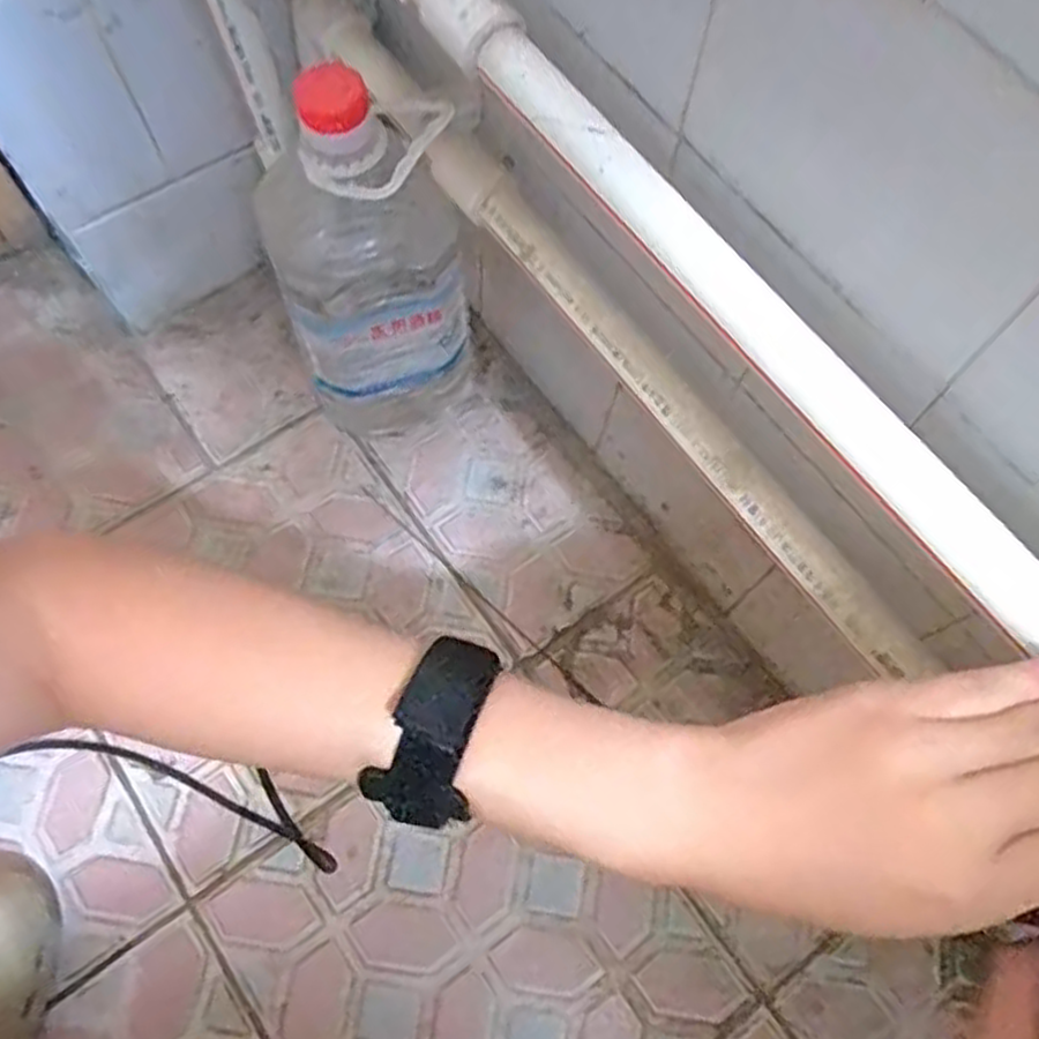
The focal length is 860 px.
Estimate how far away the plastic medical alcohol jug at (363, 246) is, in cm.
54.5
